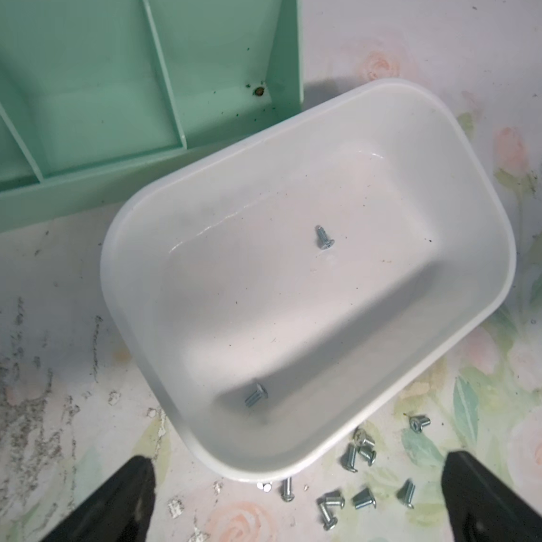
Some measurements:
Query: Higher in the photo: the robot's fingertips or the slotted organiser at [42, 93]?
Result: the slotted organiser at [42, 93]
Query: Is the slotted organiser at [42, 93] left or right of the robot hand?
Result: left
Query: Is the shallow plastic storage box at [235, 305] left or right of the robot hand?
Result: left
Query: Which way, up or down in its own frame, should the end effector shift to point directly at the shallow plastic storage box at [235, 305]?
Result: down
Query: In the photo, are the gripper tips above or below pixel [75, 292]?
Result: below
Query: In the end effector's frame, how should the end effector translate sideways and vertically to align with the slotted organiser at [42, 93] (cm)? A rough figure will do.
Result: left: 15 centimeters / up: 9 centimeters
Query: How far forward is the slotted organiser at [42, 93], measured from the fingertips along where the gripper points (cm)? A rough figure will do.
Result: roughly 15 centimeters
